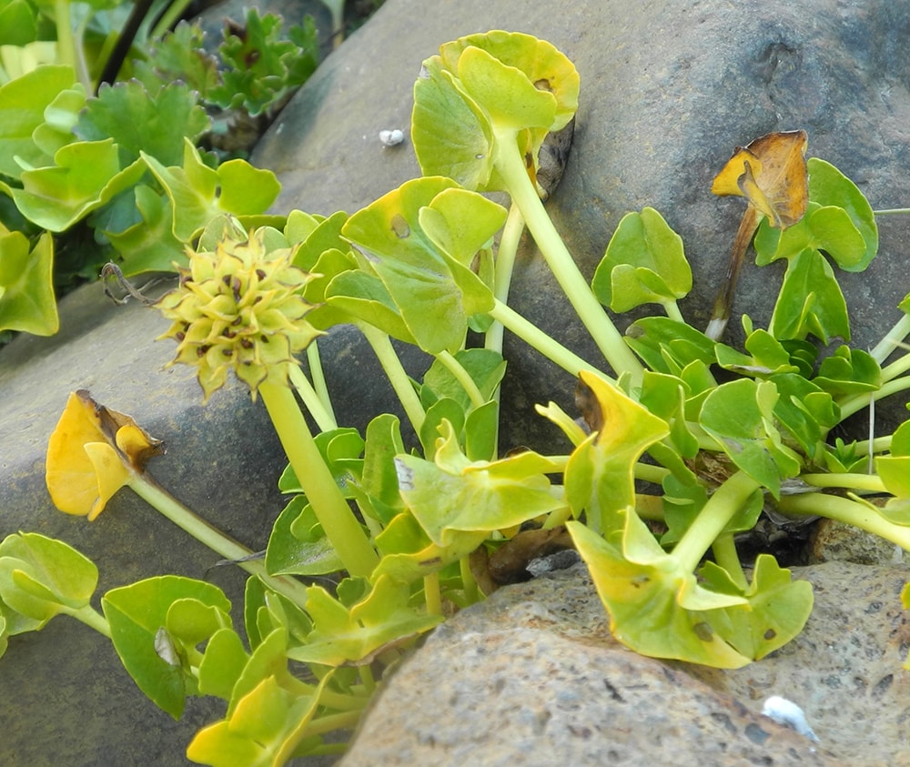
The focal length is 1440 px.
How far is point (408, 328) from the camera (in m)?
0.157
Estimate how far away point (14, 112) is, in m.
0.212
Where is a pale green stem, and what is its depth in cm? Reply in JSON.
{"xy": [562, 259], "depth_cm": 17.1}
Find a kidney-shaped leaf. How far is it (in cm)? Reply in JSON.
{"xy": [146, 626], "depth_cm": 15.6}
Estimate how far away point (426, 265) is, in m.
0.157
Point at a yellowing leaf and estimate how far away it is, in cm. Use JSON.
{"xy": [93, 455], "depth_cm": 16.5}
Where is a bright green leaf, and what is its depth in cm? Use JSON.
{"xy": [473, 489], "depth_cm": 14.2}
